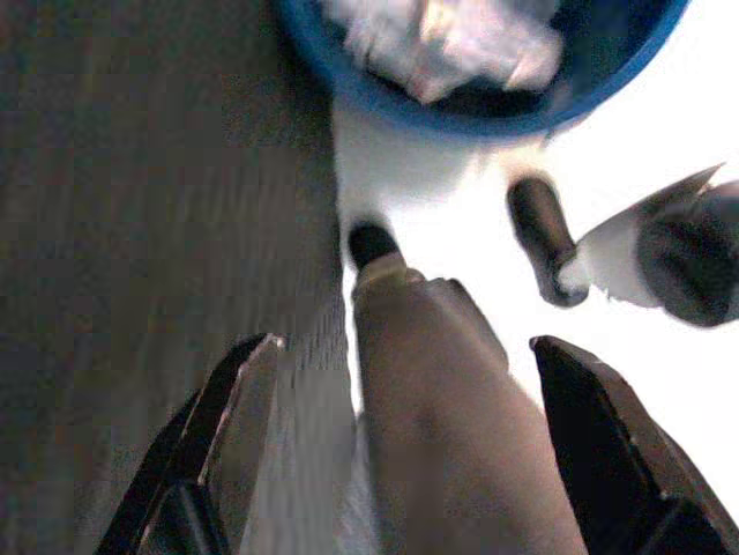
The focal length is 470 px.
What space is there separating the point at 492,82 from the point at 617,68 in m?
0.108

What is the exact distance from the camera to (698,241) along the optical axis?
1.005 feet

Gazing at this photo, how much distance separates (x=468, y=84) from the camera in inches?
16.90

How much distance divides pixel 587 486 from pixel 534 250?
55.3 centimetres

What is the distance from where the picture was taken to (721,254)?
29.0 centimetres

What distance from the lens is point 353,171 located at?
2.022 ft

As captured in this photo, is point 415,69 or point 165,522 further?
point 415,69

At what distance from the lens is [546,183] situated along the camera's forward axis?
0.624 metres

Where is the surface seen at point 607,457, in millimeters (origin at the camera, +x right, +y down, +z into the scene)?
(39, 30, 78)

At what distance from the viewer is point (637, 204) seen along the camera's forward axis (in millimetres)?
380

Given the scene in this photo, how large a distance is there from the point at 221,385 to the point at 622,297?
1.309ft

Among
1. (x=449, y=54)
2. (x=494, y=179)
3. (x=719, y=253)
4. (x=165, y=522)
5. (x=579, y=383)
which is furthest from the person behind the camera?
(x=494, y=179)

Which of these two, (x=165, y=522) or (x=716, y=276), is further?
(x=716, y=276)

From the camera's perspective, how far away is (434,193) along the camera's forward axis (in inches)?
24.61

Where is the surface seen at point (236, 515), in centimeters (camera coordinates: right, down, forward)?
(-2.3, 4.1, 8.0)

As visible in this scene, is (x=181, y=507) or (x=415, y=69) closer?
(x=181, y=507)

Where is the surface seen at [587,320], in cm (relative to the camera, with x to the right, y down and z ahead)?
(30.1, 6.4, 66.3)

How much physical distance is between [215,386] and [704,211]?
0.326 metres

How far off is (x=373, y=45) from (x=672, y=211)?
27.0cm

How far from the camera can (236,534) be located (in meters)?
0.082

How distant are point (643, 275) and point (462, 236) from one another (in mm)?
299

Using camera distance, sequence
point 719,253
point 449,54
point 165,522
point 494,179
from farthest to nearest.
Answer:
point 494,179
point 449,54
point 719,253
point 165,522

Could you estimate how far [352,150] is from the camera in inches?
24.09
